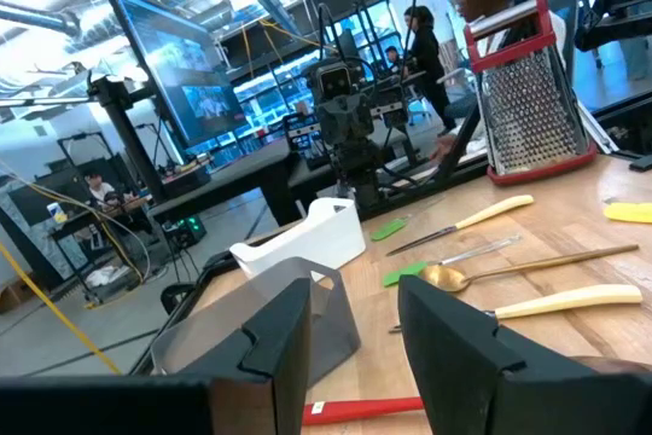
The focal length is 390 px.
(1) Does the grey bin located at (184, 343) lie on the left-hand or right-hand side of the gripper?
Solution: left
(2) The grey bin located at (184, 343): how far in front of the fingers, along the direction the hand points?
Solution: roughly 0.270 m
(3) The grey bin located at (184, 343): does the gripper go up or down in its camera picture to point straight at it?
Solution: down
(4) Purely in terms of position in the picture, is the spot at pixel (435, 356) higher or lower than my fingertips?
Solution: lower
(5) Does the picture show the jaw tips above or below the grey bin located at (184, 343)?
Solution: above
